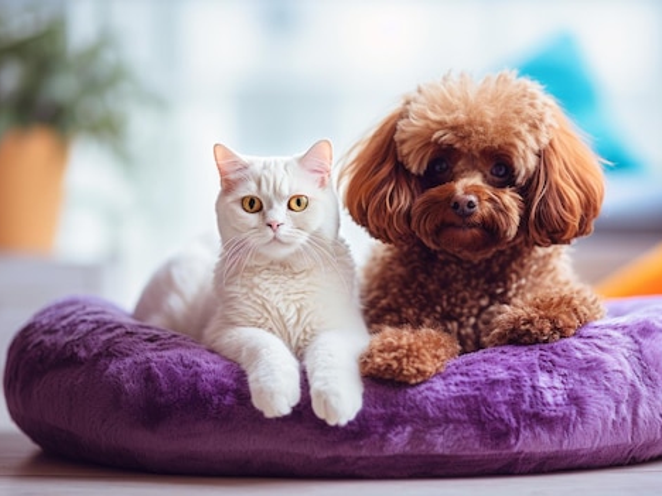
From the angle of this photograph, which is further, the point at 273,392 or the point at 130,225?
the point at 130,225

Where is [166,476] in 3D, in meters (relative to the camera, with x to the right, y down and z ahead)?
(-0.24, 0.34, 1.44)

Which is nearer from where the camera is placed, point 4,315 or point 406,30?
point 4,315

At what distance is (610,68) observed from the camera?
3951 millimetres

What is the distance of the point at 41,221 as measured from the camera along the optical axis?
3.28m

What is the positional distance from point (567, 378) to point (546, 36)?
2.72 metres

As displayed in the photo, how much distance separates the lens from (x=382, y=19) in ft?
12.7

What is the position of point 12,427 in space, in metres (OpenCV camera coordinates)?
(-0.65, 0.36, 1.98)

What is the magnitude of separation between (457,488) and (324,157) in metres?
0.53

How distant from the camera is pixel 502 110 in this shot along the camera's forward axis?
1.47 m

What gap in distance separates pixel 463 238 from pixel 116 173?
2486mm

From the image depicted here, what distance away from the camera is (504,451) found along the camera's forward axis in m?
1.38

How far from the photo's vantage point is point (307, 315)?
1.46 metres

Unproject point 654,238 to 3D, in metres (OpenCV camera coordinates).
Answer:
(0.97, -0.03, 2.86)

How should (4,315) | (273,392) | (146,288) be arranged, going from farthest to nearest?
(4,315) → (146,288) → (273,392)

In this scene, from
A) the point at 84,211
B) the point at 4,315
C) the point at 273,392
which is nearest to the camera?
the point at 273,392

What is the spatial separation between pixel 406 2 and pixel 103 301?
236cm

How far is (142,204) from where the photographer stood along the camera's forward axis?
376 centimetres

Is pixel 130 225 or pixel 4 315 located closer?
pixel 4 315

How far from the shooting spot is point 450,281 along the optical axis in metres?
1.60

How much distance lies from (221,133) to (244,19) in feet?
1.51

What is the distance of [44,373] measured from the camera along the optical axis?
1574 mm

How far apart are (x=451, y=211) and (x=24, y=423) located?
80 cm
